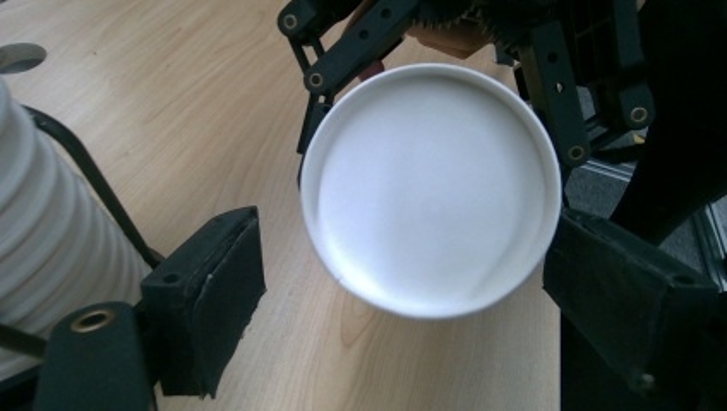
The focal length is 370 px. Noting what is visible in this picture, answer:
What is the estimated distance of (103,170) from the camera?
27.9 cm

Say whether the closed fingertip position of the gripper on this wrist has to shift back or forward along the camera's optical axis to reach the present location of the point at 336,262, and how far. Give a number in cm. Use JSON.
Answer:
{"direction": "back", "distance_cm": 1.9}

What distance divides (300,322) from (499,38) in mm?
186

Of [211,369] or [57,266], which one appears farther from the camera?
[57,266]

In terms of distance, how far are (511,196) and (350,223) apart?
40 mm

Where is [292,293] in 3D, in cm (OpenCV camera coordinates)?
(-4.5, 5.7, 23.9)

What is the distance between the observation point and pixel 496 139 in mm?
89

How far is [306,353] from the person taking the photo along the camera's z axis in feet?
0.717

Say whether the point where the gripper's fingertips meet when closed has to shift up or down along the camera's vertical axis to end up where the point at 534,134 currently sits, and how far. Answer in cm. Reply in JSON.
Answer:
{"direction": "up", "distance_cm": 2.3}

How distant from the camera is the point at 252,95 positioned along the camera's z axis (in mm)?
347

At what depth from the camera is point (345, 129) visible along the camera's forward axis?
0.092 metres

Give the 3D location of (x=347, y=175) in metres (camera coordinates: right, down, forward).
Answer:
(-0.004, -0.007, 0.094)

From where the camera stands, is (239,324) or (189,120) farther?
(189,120)

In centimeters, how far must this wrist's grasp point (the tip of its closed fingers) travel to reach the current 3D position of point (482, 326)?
15.9

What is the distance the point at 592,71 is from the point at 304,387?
203mm

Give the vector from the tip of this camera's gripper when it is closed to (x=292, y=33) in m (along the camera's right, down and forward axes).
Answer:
(-0.035, -0.067, 0.017)

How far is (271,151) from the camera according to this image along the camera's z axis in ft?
1.013

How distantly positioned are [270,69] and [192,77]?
0.073 m

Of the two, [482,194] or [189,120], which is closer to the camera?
[482,194]

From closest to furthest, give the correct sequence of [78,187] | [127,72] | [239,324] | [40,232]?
[239,324], [40,232], [78,187], [127,72]

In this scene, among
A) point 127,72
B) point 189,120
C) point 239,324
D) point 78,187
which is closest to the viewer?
point 239,324

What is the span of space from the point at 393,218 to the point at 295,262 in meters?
0.171

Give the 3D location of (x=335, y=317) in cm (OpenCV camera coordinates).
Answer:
(-1.7, 7.1, 23.3)

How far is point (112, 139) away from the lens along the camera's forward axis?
0.975 feet

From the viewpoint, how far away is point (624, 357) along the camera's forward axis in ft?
0.229

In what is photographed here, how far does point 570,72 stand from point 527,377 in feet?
0.594

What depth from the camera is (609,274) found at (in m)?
0.073
